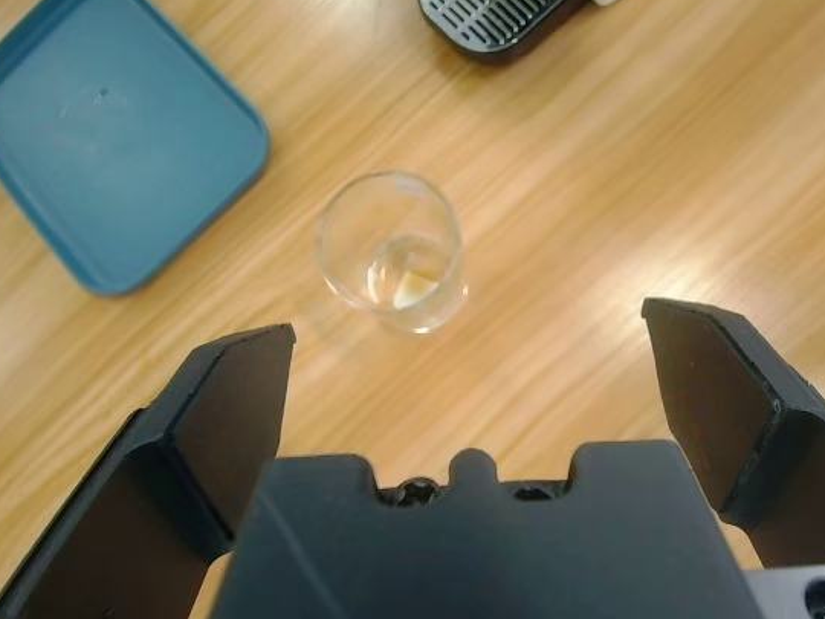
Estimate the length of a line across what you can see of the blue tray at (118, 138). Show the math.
True size ≈ 16.9 cm
Edges: (24, 211), (191, 47)
Size in pixels = √((191 − 24)² + (211 − 47)²) = 234 px
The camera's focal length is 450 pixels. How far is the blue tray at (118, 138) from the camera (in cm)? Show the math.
Depth = focal length × true size / size in pixels = 450 × 16.9 / 234 = 32.5 cm
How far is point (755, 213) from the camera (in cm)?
29.0
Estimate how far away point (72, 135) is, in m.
0.323
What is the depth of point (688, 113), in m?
0.299
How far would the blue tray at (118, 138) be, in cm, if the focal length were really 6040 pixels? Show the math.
Depth = focal length × true size / size in pixels = 6040 × 16.9 / 234 = 436.2 cm
